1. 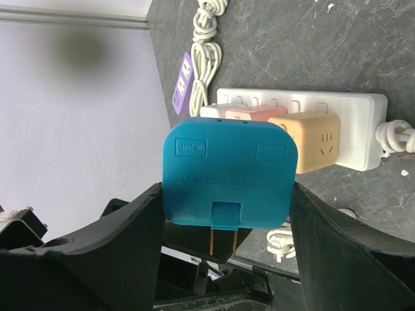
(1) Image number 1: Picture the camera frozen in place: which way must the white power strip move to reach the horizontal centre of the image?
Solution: Left.
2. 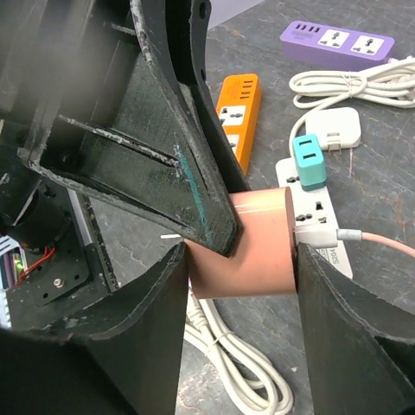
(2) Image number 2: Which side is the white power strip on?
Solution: Right.
